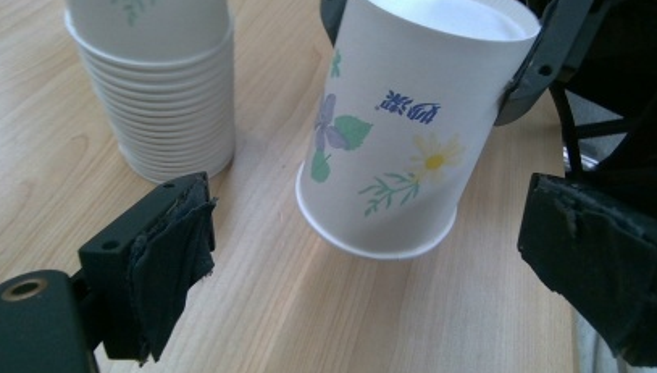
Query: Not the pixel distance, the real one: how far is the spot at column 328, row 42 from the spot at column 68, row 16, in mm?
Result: 235 millimeters.
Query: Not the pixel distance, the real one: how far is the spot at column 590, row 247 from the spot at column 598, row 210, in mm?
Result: 7 millimeters.
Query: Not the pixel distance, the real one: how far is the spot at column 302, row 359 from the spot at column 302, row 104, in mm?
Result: 191 millimeters.
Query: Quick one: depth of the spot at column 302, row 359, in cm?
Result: 18.6 centimeters.
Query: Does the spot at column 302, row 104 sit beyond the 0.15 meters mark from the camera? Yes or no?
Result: Yes.
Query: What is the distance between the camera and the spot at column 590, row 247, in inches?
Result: 2.6 inches.
